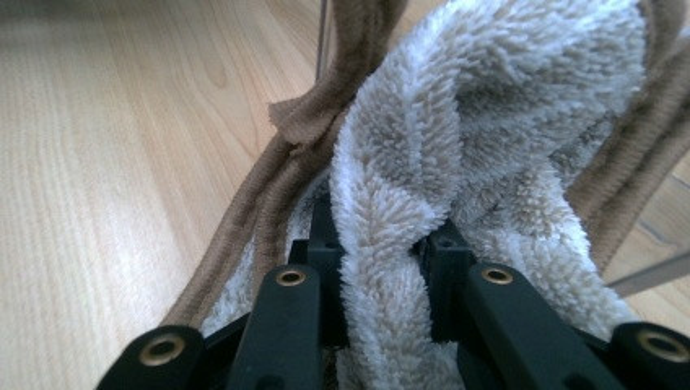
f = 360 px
Quick one: depth of the spot at x=131, y=129? Answer in centimeters.
Roughly 15.9 cm.
How distant is the fluffy white towel at x=456, y=147 from the spot at x=243, y=225? Answer in centimeters.
About 7.9 cm, straight-line.
So how far away from us is the fluffy white towel at x=456, y=147 in this picture? Answer in centimeters.
The camera is 7.8 cm from the fluffy white towel at x=456, y=147.
